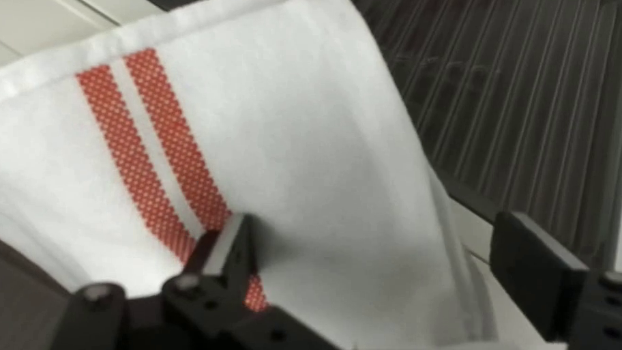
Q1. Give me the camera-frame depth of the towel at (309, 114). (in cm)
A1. 16.6 centimetres

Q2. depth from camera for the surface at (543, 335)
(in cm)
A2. 14.2 centimetres

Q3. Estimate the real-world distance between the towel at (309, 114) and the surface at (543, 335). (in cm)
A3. 9.4 centimetres

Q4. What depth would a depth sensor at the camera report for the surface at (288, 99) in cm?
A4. 16.2 centimetres

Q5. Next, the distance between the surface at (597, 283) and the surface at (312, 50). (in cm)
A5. 10.2 centimetres

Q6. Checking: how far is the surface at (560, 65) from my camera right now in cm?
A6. 26.8 centimetres

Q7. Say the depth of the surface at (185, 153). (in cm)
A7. 15.5 centimetres

